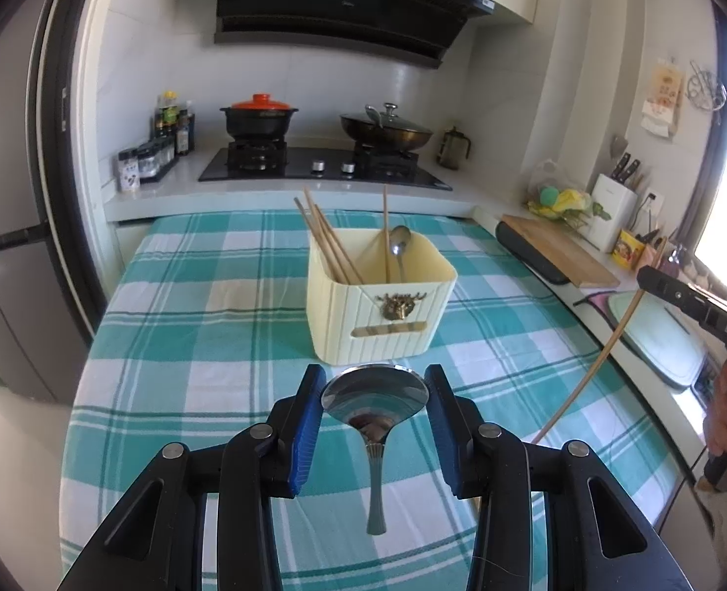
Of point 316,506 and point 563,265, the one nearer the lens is point 316,506.
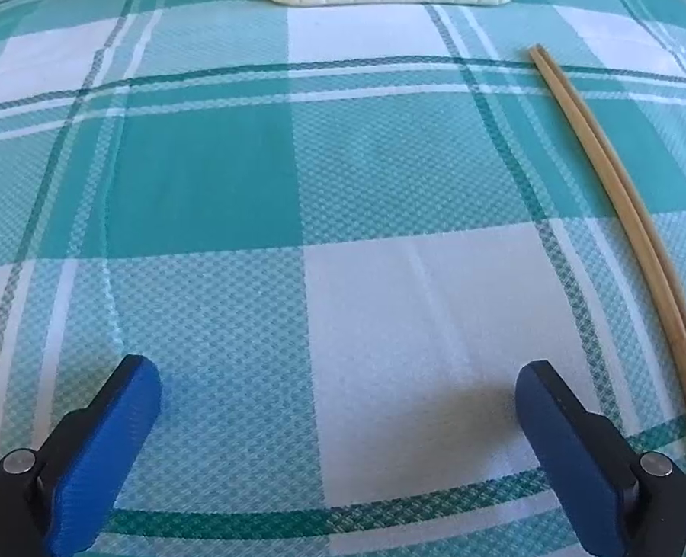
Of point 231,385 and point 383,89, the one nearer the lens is point 231,385.
